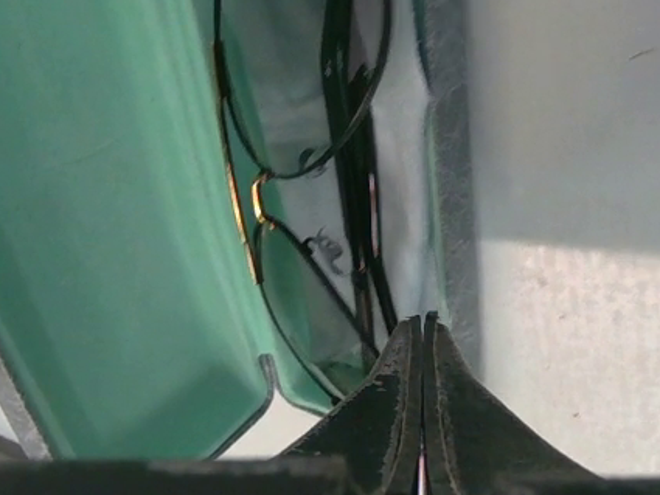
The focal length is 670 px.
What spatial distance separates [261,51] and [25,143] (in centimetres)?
5.5

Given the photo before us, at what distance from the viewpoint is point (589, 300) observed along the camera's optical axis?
151mm

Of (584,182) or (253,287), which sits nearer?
(584,182)

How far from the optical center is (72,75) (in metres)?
0.16

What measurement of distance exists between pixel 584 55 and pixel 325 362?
0.381 feet

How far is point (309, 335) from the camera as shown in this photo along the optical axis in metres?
0.20

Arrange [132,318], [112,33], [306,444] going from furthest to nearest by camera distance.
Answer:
[132,318], [112,33], [306,444]

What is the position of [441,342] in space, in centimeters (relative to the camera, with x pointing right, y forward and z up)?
(2.2, 12.8, -1.8)

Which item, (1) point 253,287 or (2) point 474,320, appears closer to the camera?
(2) point 474,320

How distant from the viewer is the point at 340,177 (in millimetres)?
166

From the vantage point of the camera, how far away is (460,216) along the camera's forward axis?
162 mm

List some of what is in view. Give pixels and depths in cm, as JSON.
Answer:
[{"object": "sunglasses", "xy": [302, 59], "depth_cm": 15.8}]

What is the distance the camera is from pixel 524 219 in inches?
5.99

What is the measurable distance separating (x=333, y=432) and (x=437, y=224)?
0.274 feet

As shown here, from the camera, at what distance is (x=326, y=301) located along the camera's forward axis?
0.19 metres

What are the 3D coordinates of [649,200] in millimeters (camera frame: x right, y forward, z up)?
(66, 131, 10)

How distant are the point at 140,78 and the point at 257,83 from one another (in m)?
0.03

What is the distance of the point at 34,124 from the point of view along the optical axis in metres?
0.16
